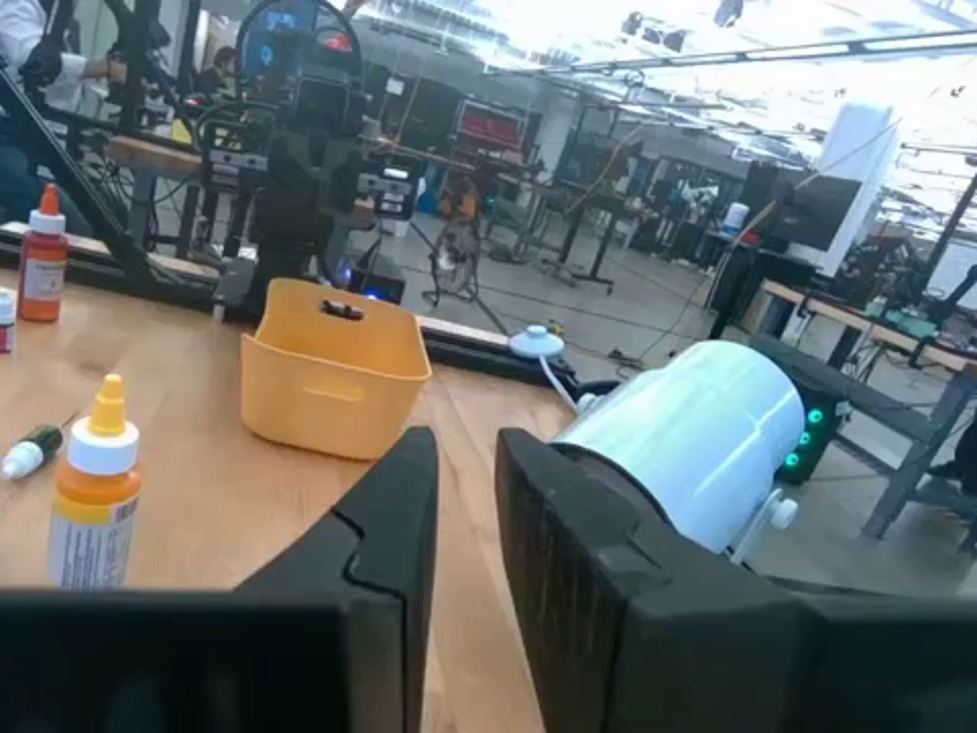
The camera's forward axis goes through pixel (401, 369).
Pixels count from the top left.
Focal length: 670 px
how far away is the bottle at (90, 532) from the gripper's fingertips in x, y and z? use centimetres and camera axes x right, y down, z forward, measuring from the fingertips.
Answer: -13.6, 5.0, 16.1
